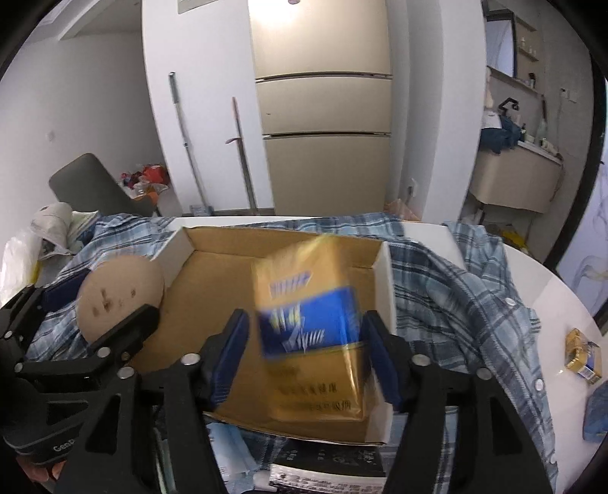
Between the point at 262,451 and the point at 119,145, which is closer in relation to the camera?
the point at 262,451

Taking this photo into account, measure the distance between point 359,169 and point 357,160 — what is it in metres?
0.043

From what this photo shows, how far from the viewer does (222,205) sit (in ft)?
5.625

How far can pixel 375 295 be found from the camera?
22.0 centimetres

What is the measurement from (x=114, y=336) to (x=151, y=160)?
351.8 centimetres

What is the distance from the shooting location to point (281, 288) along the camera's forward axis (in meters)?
0.110

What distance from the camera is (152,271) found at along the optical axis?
13.4 centimetres

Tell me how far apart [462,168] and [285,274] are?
4.014 ft

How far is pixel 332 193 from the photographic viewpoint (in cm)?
102.6

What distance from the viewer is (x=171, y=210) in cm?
195.7

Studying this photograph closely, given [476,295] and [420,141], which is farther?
[420,141]

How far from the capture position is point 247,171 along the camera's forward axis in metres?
1.179

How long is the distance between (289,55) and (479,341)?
96.7cm

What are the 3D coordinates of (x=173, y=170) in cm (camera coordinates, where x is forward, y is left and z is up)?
(152.0, 99.5, 64.6)

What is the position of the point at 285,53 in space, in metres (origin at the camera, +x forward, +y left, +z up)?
(0.629, 0.064, 0.746)

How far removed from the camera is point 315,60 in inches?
25.38
